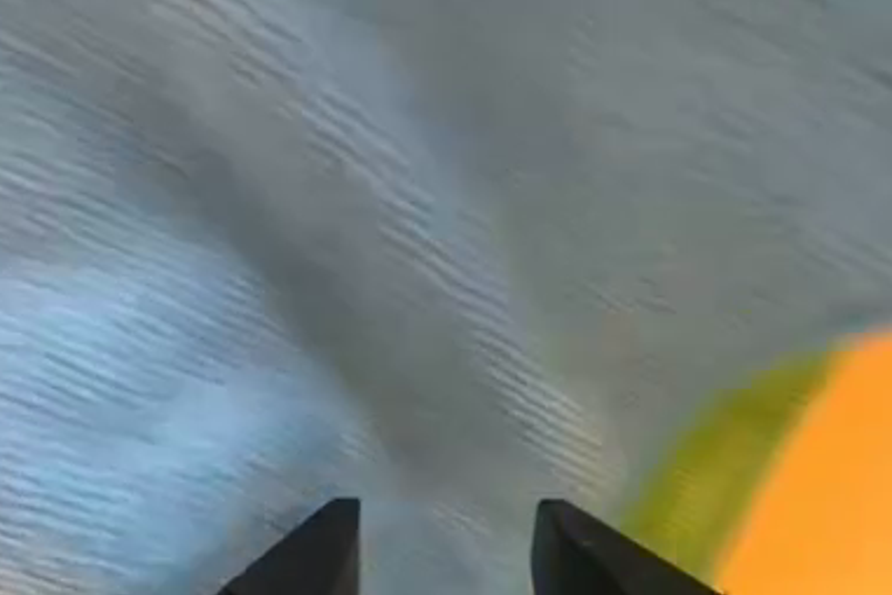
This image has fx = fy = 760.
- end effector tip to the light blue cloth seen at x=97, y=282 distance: 6 centimetres.
